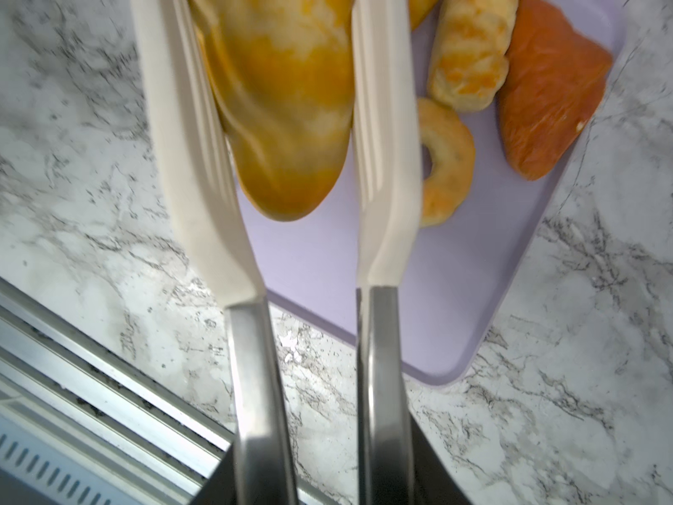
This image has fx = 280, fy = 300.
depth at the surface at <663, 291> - 29.3 cm.
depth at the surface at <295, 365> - 27.3 cm.
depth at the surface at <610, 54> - 22.7 cm.
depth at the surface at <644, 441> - 30.2 cm.
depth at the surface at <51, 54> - 24.1 cm.
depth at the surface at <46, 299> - 25.5 cm.
